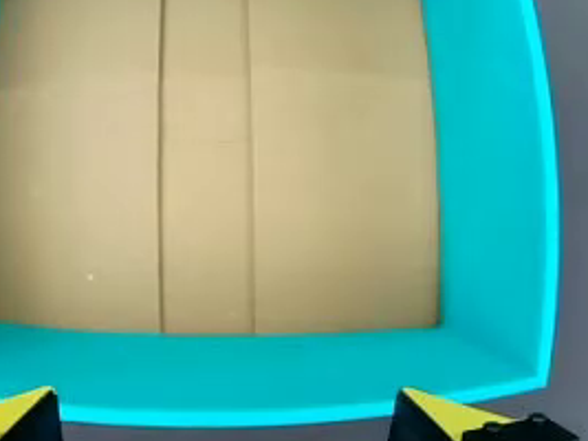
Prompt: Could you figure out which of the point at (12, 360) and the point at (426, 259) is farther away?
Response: I'd go with the point at (426, 259).

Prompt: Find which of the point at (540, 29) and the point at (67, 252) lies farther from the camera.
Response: The point at (540, 29), by depth.

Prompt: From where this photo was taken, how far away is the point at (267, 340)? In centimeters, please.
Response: 31.6 cm from the camera.

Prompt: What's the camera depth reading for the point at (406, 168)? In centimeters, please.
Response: Roughly 34.9 cm.

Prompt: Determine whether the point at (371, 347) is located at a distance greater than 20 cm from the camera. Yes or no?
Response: yes

